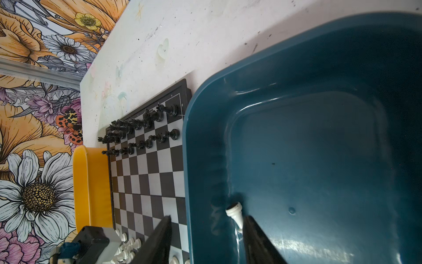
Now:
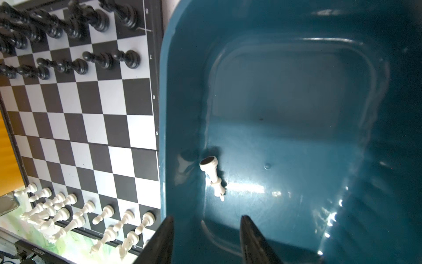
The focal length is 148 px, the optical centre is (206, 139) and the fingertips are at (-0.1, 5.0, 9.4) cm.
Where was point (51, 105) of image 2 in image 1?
[132, 170]
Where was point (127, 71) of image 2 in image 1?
[172, 142]
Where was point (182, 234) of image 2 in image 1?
out of view
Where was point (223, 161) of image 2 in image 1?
[249, 207]
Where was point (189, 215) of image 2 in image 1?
[219, 262]
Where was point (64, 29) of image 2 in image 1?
[142, 125]
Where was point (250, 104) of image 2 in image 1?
[261, 152]
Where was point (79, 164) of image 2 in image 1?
[144, 213]
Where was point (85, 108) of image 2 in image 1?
[149, 170]
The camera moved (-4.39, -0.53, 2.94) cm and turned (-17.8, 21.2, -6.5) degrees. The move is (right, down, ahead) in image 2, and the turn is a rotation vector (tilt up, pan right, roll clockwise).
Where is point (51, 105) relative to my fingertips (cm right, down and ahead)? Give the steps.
Match in image 1: (132, 170)
Lens distortion: small
Without the rotation = (132, 170) rotated by (17.8, -21.2, 6.5) degrees = (43, 110)
Disparity in x = 43 - 51 = -8 px, too small to triangulate
Estimated depth: about 20.5 cm
Right of the camera: about -21.6 cm
Down from the camera: about -4.5 cm
Offset = (right, down, depth) - fingertips = (-21.6, -4.5, 20.5) - (-0.1, 5.0, 9.4) = (-21.5, -9.5, 11.1) cm
Between the fingers? no
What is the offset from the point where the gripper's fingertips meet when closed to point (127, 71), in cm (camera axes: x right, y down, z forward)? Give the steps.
Match in image 1: (172, 142)
Lens distortion: small
Without the rotation = (172, 142) rotated by (17.8, -21.2, 6.5) degrees = (104, 82)
Disparity in x = 104 - 127 = -23 px
Pixels from centre = 104 - 206 = -102 px
Depth = (focal length * move right - pixels from centre * move ahead) / disparity = (148 * (-4.39) - (-102) * 2.94) / (-23) = (-649.72 - (-299.88)) / (-23) = -349.84 / (-23) = 15.2 cm
Right of the camera: about -8.1 cm
Down from the camera: about -6.6 cm
Offset = (right, down, depth) - fingertips = (-8.1, -6.6, 15.2) - (-0.1, 5.0, 9.4) = (-8.0, -11.6, 5.8) cm
Between the fingers? no
